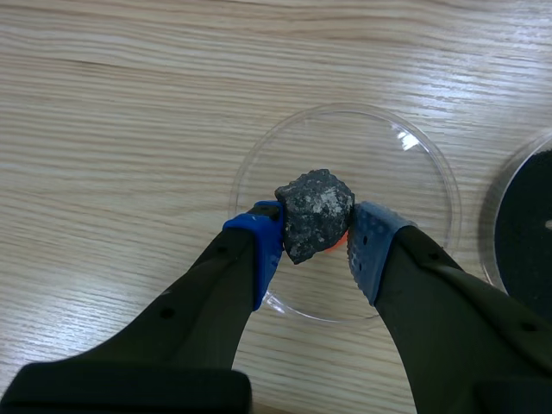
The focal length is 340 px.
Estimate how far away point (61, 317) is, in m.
0.162
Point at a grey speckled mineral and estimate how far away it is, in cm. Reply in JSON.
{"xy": [316, 200], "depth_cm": 11.9}
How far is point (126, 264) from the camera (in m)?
0.156
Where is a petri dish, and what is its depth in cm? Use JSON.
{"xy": [385, 159], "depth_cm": 14.1}
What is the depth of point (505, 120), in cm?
13.4
